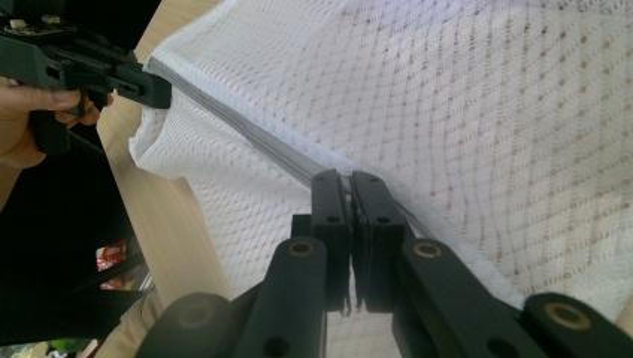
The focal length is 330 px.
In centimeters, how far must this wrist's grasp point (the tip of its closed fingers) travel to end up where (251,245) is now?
8.2

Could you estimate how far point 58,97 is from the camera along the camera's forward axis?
0.684 ft

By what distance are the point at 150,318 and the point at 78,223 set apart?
43.34 inches

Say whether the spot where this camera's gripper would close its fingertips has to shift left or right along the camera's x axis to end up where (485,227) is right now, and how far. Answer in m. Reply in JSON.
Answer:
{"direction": "right", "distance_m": 0.046}

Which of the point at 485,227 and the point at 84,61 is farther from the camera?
the point at 84,61

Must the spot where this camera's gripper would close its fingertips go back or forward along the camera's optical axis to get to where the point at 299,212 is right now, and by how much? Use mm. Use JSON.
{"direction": "forward", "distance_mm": 45}

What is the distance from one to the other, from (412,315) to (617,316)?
0.06 m

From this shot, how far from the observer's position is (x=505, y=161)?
120mm

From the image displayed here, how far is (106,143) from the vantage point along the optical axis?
1.380ft

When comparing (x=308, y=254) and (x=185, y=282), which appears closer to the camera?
(x=308, y=254)

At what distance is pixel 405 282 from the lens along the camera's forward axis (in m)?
0.07

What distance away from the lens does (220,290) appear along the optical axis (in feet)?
0.67

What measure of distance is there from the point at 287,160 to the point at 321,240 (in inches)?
3.07

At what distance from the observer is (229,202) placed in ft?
0.64

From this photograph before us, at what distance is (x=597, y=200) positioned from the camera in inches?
4.05

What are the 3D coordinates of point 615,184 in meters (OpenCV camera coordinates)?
(0.094, 0.002, 0.101)

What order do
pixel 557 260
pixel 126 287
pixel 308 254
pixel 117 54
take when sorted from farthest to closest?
pixel 126 287 → pixel 117 54 → pixel 557 260 → pixel 308 254

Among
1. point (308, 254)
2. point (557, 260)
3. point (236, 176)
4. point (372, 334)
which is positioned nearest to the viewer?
point (308, 254)

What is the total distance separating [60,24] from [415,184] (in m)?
0.26

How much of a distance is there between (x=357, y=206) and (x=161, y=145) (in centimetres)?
16.7

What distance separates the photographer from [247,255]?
17.6 centimetres

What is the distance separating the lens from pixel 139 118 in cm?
37.3

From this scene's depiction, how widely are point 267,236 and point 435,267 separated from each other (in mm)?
117

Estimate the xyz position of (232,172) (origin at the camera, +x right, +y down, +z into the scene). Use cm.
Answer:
(-4.7, -0.4, 18.1)

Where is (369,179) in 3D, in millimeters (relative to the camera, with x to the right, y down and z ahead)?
(16, 0, 99)

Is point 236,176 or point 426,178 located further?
point 236,176

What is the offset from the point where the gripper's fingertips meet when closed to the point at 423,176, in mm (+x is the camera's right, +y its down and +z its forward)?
(30, -7, 6)
